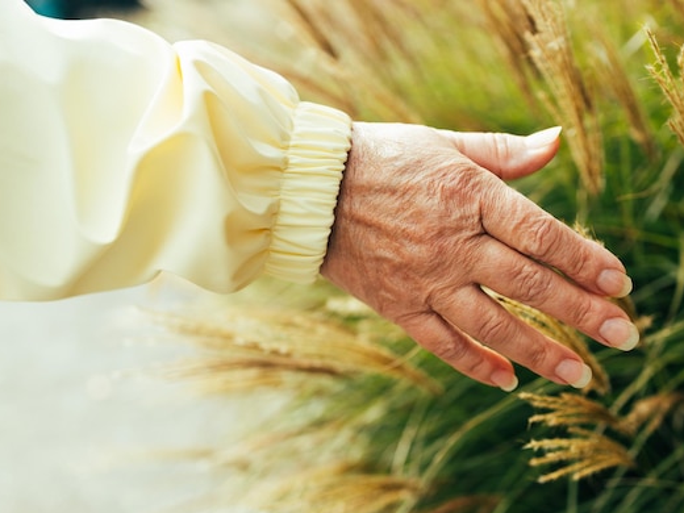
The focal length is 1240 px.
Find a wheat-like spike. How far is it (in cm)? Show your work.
Location: (279, 350)
Edges: (155, 321), (434, 382)
Apparent size = sqrt((434 - 155)^2 + (382 - 321)^2) = 286 px
Actual size: about 17.0 cm
Depth = focal length * actual size / apparent size = 1240 * 17.0 / 286 = 73.7 cm
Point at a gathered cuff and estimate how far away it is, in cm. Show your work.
Location: (309, 192)
Edges: (291, 280), (326, 107)
Apparent size = sqrt((326 - 291)^2 + (280 - 107)^2) = 177 px
Actual size: about 8.7 cm
Depth = focal length * actual size / apparent size = 1240 * 8.7 / 177 = 60.9 cm
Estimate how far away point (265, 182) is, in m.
0.611
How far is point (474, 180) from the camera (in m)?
0.582
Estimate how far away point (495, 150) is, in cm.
62.9
